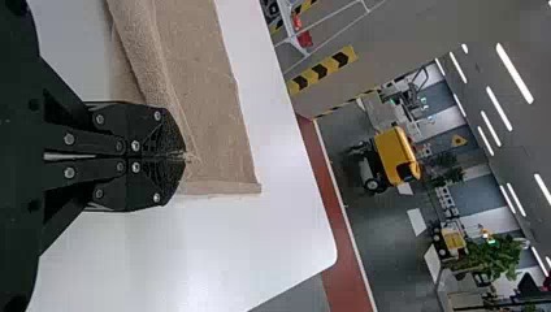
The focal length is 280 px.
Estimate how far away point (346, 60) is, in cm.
220.4
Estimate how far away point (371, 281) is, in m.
2.909
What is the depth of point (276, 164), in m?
0.513
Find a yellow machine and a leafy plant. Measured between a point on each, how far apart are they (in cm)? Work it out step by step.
Yellow machine: at (393, 152), depth ≈ 383.1 cm
Leafy plant: at (494, 256), depth ≈ 698.6 cm
Offset across the image ≈ 461.2 cm
Depth offset = 698.6 - 383.1 = 315.5 cm
Total distance = √(offset across the image² + depth offset²) = √(461.2² + 315.5²) = 558.8 cm
